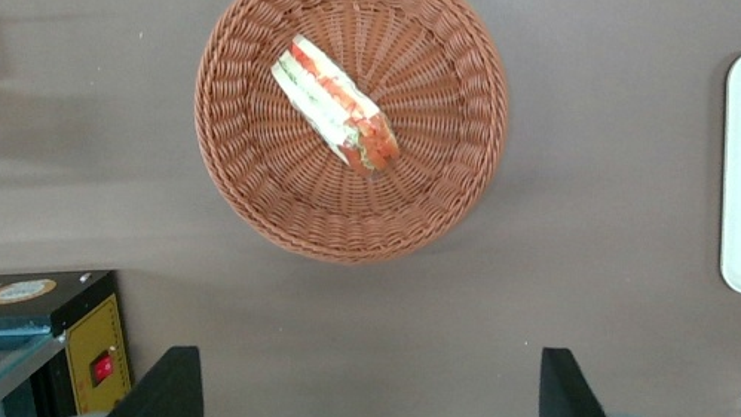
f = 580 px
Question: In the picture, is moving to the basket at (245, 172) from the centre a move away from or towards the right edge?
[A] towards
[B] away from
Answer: B

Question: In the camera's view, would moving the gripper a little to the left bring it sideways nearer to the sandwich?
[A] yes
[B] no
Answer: A

